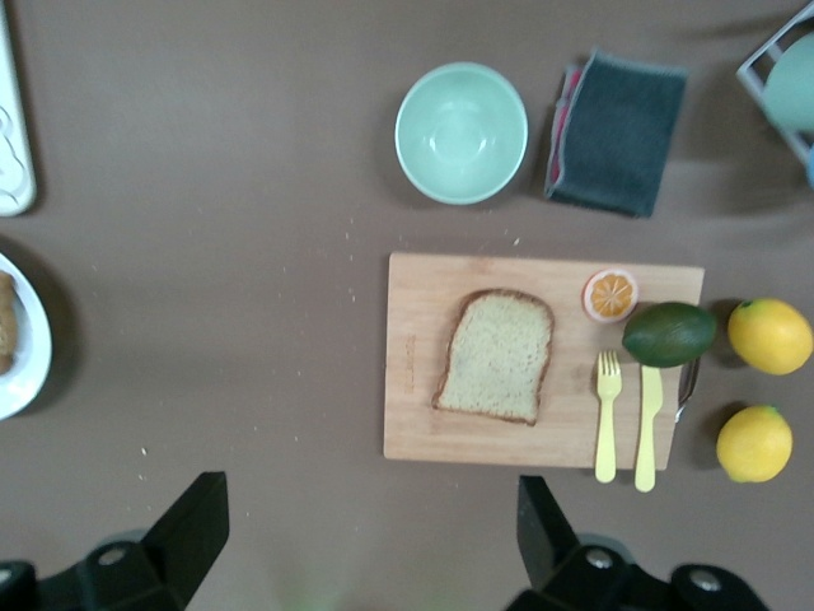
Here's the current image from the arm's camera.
- the plain slice at <499, 353> - width: 10.7 centimetres.
- the cutting board at <427, 287> distance from viewpoint: 52.1 centimetres.
- distance camera to the plain slice at <499, 353>: 52.1 centimetres.
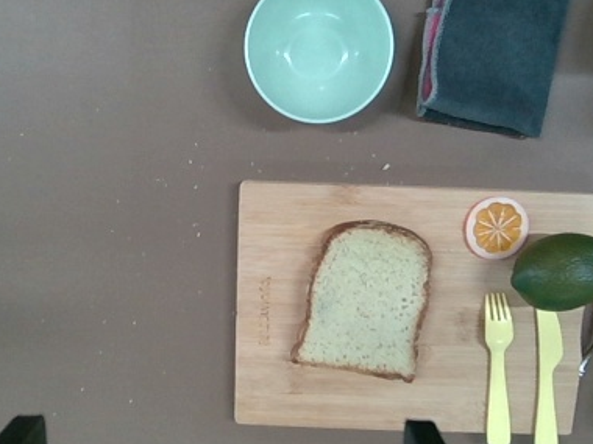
- the cutting board at <286, 218> distance from viewpoint: 55.2 centimetres.
- distance camera to the plain slice at <369, 290>: 54.4 centimetres.
